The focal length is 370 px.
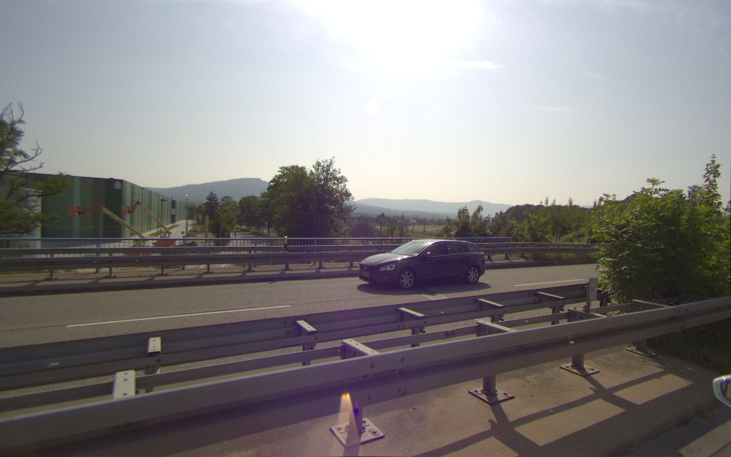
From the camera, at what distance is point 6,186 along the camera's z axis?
1744 centimetres

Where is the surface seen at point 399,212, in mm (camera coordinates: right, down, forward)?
(2042, -1163, 24289)

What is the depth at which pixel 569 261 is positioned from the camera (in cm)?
2138

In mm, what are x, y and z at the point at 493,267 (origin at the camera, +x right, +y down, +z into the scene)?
(4405, 1214, 13201)

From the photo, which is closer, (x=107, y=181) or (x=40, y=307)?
(x=40, y=307)

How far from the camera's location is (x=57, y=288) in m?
9.64

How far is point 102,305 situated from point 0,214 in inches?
517

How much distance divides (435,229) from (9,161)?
2640cm

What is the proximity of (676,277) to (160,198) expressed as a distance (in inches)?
1395

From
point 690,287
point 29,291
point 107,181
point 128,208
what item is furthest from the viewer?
point 107,181

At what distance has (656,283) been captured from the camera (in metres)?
5.44

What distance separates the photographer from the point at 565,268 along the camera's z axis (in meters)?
17.1

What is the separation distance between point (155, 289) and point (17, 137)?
38.9 ft

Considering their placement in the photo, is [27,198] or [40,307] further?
[27,198]

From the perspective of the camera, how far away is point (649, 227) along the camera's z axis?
17.6 ft

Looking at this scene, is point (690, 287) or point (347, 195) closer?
point (690, 287)

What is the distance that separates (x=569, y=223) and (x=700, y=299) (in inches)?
1518

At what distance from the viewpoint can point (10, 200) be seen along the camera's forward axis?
16029 mm

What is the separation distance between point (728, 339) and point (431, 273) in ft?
24.8

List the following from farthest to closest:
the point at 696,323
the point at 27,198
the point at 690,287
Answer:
1. the point at 27,198
2. the point at 690,287
3. the point at 696,323

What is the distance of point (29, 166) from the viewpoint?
18.1 metres

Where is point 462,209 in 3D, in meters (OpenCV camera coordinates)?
(7.14, -1.57, 28.32)

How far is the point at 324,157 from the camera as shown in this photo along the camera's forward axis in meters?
48.0
